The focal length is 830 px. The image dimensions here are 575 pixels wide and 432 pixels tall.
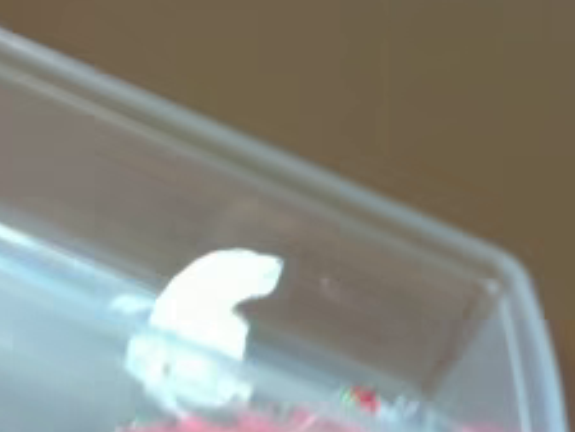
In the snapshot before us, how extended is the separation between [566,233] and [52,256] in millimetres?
366

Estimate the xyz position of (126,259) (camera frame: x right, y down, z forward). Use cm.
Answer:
(-8.4, 2.4, 44.4)

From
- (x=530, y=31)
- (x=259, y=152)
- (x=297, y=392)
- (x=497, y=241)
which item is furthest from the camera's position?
(x=497, y=241)

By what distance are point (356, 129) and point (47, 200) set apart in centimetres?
24.0

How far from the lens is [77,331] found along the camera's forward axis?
0.258m

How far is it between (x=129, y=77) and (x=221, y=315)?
0.918 ft

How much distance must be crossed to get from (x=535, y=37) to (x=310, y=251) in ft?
0.801

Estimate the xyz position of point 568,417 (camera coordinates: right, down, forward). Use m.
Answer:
(0.181, 0.130, 0.514)

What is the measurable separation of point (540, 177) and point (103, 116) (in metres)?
0.322

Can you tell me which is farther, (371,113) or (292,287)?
(371,113)

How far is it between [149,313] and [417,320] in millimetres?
138

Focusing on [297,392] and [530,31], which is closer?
[297,392]

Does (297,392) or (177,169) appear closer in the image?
(297,392)

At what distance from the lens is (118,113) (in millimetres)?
414

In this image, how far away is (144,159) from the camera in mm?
421

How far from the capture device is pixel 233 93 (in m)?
0.599

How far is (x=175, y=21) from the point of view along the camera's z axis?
58.6 centimetres

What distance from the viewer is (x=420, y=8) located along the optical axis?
55.9 centimetres

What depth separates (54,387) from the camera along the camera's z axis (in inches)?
10.66

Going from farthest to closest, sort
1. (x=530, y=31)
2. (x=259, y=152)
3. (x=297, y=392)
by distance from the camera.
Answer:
(x=530, y=31) > (x=259, y=152) > (x=297, y=392)

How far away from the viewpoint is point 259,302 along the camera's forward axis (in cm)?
44.2

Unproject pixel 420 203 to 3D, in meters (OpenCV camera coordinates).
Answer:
(0.098, -0.009, 0.610)

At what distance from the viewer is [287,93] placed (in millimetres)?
593
